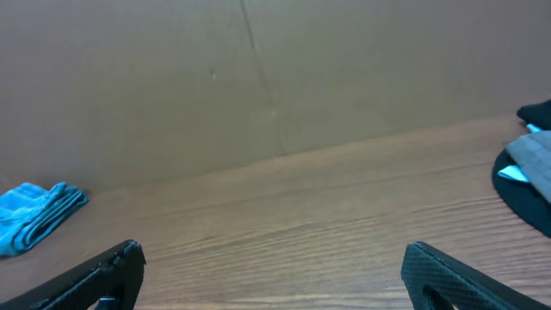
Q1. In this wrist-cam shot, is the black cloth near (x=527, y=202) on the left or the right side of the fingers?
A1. right

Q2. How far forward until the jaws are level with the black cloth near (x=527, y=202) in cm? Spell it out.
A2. twenty centimetres

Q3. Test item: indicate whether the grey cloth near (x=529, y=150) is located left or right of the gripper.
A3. right

